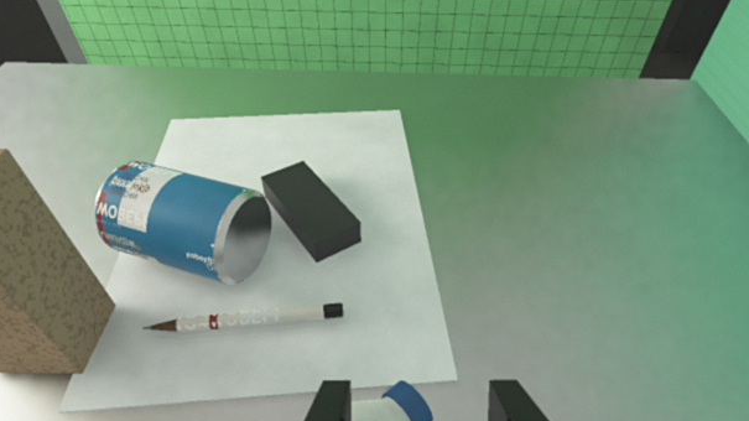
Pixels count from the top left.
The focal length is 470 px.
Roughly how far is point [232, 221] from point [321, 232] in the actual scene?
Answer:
7.7 centimeters.
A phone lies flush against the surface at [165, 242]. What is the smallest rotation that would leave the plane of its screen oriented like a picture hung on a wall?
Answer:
22°.
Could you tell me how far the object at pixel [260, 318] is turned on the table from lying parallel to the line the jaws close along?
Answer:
7°.
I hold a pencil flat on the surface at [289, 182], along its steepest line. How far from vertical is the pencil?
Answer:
90°.
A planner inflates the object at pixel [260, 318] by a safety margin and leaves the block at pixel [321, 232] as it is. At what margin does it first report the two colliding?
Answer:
4.8 centimeters.
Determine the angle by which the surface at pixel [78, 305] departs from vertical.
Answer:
0°.
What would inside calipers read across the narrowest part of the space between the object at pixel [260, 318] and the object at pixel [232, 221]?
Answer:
2.1 centimeters.
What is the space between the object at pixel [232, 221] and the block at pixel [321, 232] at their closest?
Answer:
1.7 centimeters.
